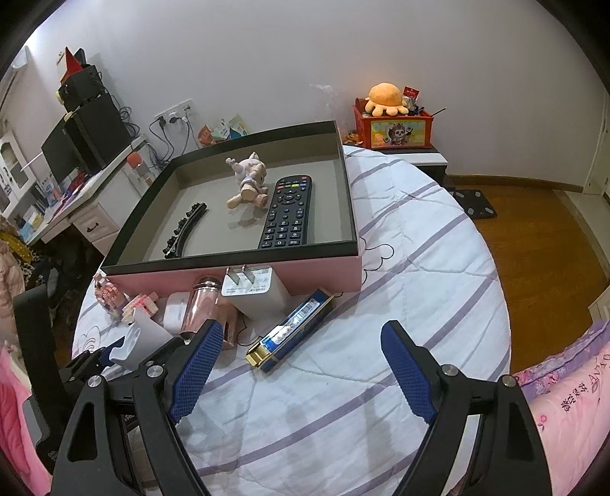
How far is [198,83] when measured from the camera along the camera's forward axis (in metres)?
0.821

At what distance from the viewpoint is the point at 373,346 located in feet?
0.527

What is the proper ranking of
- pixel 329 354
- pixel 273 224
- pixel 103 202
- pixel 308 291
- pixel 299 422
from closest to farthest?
pixel 299 422, pixel 329 354, pixel 308 291, pixel 273 224, pixel 103 202

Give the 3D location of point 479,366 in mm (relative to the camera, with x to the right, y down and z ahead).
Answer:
(134, 79, 126)

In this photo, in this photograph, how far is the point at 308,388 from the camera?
151 millimetres

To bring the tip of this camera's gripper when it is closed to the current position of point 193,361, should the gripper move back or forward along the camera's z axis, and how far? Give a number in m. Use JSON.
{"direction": "back", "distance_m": 0.050}

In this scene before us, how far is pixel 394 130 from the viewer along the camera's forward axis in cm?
82.5

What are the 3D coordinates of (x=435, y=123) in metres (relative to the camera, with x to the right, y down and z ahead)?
(0.728, -0.748, 0.956)

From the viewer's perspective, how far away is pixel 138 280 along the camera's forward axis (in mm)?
205

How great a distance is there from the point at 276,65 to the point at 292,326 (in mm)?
1121

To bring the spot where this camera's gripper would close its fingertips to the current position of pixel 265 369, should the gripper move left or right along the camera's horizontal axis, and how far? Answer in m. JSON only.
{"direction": "left", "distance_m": 0.027}

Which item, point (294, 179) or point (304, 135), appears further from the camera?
point (304, 135)

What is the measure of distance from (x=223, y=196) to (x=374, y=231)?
0.216m

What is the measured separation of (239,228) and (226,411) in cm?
19.4

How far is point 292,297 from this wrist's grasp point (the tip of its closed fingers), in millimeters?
73

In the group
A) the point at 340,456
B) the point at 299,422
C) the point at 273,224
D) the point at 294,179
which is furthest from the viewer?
the point at 294,179

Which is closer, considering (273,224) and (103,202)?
(273,224)

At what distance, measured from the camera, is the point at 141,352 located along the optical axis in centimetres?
15.2

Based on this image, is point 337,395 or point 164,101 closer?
point 337,395

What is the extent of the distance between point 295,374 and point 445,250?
174 millimetres

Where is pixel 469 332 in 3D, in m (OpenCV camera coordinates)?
(0.133, 0.056, 0.144)

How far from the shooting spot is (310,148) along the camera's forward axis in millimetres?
320

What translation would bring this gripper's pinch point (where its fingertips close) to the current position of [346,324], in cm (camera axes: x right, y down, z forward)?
(3.5, 1.2, 4.8)

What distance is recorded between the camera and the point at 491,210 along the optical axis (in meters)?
1.065

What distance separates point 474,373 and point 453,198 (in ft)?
0.665

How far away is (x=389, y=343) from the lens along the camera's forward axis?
10.1cm

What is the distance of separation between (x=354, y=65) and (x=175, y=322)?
3.818 feet
